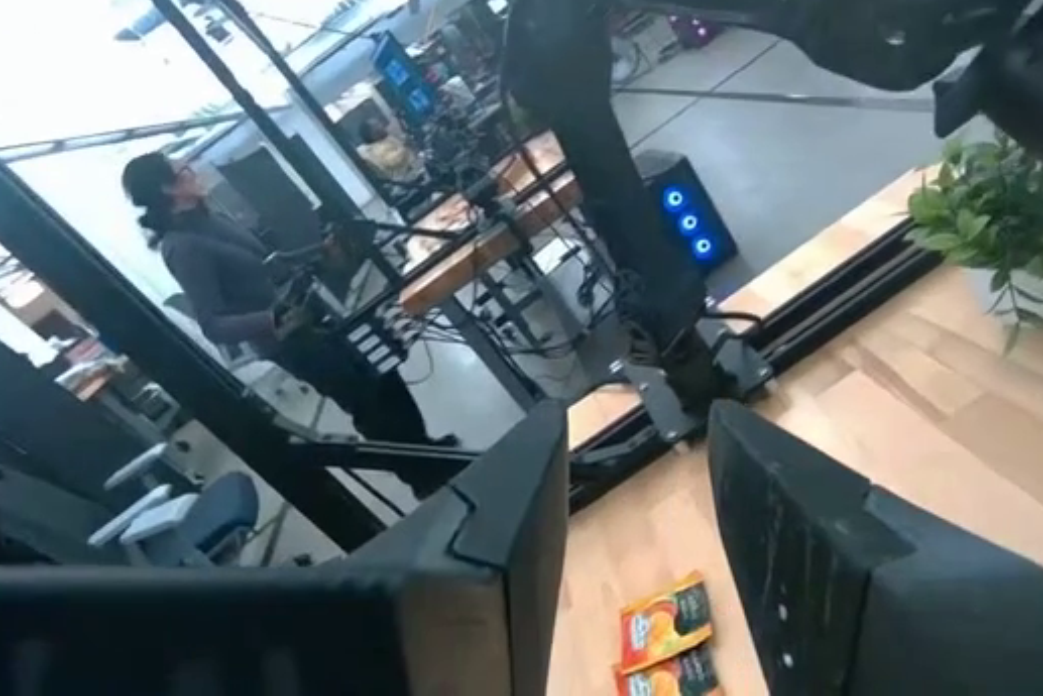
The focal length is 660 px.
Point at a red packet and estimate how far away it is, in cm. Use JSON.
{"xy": [666, 626], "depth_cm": 49.3}
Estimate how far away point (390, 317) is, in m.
2.02
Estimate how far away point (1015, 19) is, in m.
0.26
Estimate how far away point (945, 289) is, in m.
0.61
